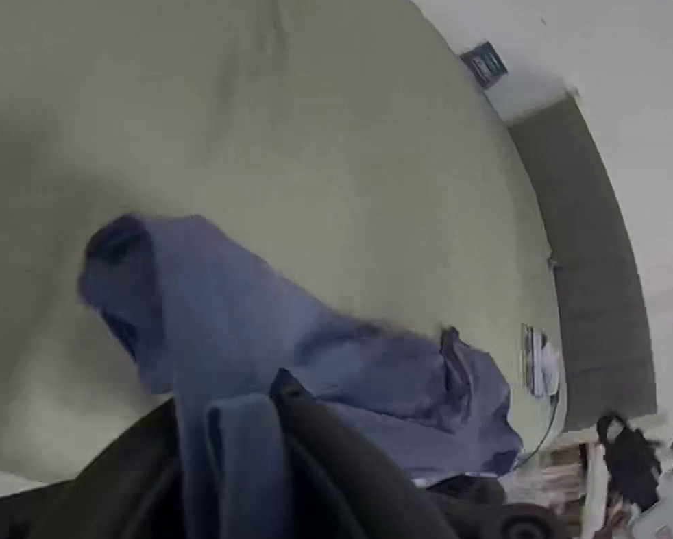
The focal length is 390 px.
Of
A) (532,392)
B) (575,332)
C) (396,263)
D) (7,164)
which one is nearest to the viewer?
(7,164)

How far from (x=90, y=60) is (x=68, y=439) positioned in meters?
0.233

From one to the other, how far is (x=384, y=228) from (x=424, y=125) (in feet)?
0.946

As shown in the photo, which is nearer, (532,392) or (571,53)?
(532,392)

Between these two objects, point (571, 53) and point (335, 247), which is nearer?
point (335, 247)

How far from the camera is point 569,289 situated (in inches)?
42.16

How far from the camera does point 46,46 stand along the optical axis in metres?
0.166

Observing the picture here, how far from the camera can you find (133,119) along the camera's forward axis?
0.214m

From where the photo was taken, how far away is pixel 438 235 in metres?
0.541

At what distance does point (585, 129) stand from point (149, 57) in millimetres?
1458

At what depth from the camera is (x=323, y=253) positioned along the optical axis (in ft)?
1.090

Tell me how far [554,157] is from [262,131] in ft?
4.212

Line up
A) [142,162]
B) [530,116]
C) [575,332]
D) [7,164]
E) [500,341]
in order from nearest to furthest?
[7,164] → [142,162] → [500,341] → [575,332] → [530,116]

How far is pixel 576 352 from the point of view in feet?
3.281

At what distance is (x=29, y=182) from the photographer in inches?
6.27

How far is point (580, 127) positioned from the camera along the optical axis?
119.8 centimetres

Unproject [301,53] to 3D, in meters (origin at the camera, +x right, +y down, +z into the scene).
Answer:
(-0.031, -0.233, 0.378)

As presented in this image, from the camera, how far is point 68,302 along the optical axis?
0.557 ft

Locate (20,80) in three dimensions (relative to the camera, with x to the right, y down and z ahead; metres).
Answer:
(-0.181, -0.107, 0.155)

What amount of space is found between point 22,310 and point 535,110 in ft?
5.379

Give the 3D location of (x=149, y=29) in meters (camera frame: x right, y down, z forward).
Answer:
(-0.135, -0.180, 0.228)

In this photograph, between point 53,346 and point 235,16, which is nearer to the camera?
point 53,346

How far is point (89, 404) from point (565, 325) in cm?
119.4
